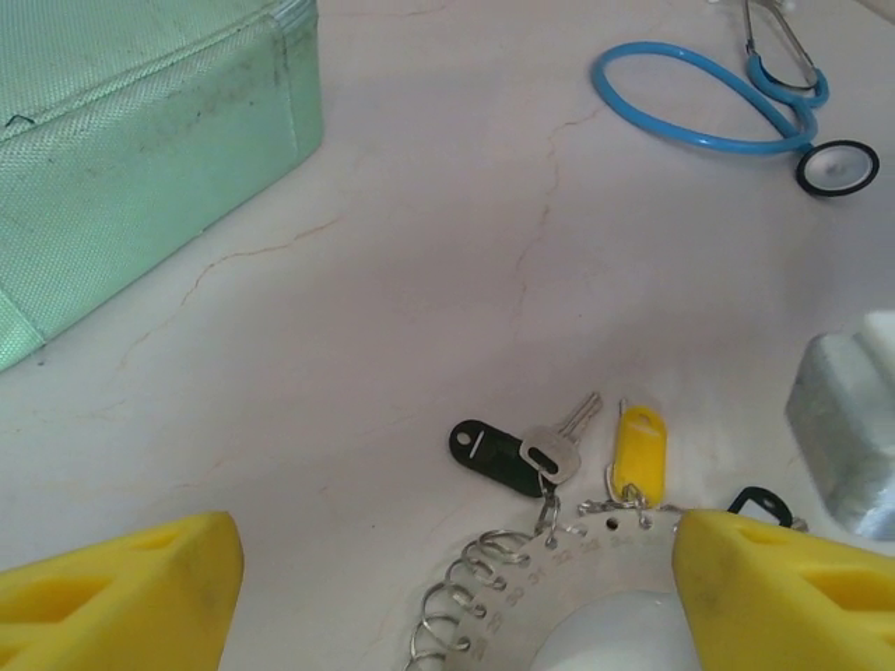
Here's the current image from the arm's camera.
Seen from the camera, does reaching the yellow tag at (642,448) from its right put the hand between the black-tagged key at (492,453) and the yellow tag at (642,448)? no
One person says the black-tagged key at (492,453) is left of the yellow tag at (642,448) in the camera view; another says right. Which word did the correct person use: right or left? left
